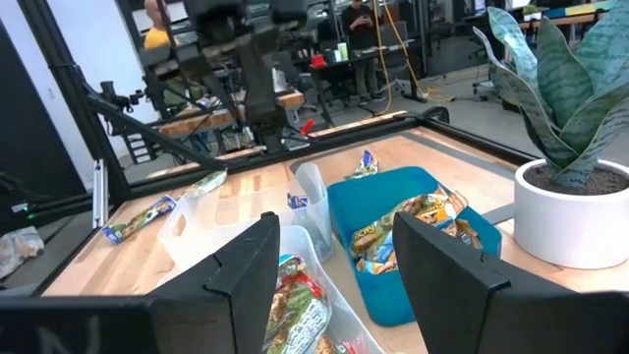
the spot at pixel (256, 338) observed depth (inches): 3
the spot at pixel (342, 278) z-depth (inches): 14
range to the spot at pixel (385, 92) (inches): 170
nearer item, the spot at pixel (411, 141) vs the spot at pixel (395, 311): spot at pixel (395, 311)
